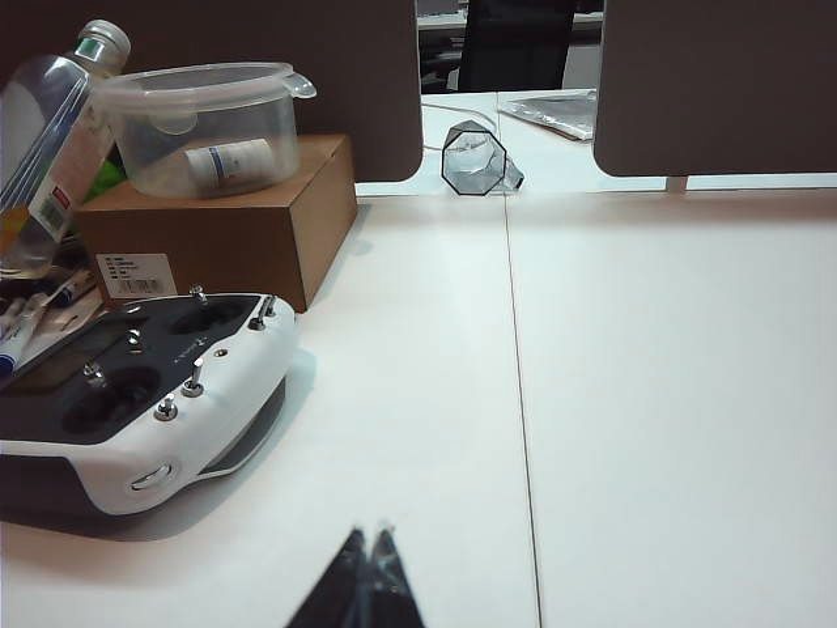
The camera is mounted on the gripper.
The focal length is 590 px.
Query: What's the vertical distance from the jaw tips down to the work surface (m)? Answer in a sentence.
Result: I'd estimate 0.161 meters.
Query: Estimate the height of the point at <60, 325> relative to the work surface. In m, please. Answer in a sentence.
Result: It's 0.000 meters up.
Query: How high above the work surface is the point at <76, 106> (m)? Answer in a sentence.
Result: It's 0.159 meters up.
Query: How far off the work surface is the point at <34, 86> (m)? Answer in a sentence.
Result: It's 0.177 meters up.
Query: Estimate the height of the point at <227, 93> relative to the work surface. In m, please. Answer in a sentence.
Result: It's 0.168 meters up.
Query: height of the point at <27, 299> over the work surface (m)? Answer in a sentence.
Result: Its height is 0.018 meters.
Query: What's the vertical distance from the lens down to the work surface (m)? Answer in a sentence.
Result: It's 0.241 meters up.
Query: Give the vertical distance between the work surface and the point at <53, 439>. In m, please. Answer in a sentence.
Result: Its height is 0.055 meters.
